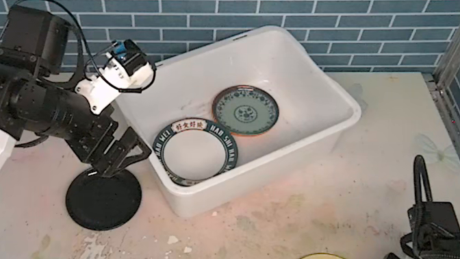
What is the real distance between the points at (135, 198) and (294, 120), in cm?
41.1
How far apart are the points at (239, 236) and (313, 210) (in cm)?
16.5
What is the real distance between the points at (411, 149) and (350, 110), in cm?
22.8
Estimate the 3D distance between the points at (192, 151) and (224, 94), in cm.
18.2
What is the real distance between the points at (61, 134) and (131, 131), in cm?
8.0
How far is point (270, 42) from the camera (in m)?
1.12
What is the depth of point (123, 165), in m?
0.61
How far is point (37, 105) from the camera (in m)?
0.51
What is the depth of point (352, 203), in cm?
102.1
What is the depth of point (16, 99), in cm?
46.1
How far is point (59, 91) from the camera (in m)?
0.58
